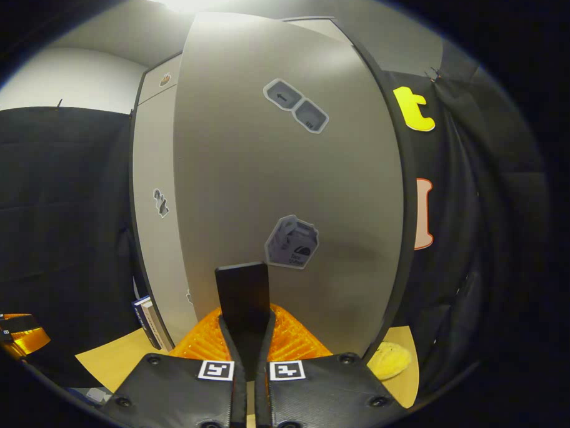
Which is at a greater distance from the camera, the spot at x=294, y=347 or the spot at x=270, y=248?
The spot at x=270, y=248
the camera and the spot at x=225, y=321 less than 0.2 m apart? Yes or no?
Yes
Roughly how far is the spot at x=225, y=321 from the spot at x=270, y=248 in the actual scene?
Approx. 0.064 m
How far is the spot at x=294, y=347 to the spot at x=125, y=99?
Approx. 2.137 m
